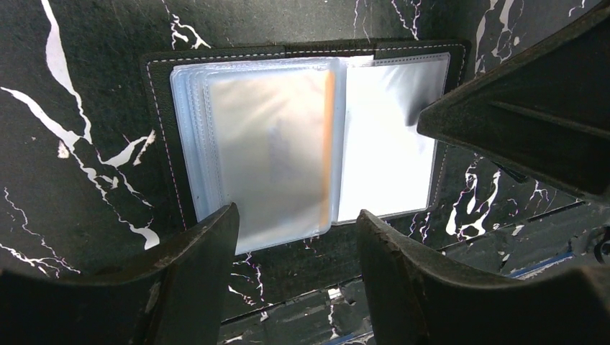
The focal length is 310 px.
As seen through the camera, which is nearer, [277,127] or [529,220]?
[277,127]

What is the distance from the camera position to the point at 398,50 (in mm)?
150

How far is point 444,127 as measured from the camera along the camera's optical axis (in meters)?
0.147

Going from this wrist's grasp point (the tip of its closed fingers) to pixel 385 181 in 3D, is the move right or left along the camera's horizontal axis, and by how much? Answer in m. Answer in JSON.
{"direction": "right", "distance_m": 0.053}

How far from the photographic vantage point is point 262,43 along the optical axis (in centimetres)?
13.3

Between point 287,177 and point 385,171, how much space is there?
0.059m

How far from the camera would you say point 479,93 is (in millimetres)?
130

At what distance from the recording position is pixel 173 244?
0.095 metres

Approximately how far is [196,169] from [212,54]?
5.2 centimetres

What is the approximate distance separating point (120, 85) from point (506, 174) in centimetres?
24.3

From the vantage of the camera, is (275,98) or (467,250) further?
(467,250)

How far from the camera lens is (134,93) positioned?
12.7cm

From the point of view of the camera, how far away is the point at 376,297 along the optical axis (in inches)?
4.27

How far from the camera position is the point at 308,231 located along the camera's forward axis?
0.591 feet

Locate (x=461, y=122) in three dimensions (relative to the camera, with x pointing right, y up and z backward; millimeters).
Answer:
(73, 24, -140)

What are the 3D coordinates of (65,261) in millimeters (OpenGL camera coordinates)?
(-117, -43, -153)

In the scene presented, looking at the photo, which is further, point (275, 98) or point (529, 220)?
point (529, 220)

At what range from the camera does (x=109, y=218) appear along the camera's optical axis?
0.149m

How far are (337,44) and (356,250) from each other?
13.3cm

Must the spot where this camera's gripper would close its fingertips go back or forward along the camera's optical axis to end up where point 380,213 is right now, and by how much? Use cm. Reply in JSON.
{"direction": "forward", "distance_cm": 4.5}

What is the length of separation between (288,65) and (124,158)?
84 millimetres

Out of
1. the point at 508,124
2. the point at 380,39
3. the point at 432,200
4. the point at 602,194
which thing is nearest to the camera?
the point at 602,194

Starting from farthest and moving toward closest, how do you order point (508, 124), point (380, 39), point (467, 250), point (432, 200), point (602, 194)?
1. point (467, 250)
2. point (432, 200)
3. point (380, 39)
4. point (508, 124)
5. point (602, 194)

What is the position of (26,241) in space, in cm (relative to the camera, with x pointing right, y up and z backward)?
(-12.7, -3.1, -14.3)

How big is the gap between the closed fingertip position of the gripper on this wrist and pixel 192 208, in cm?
5.2

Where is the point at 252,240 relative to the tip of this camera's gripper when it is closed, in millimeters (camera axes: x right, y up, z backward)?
(-23, -18, -22)

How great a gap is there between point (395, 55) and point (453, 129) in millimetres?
45
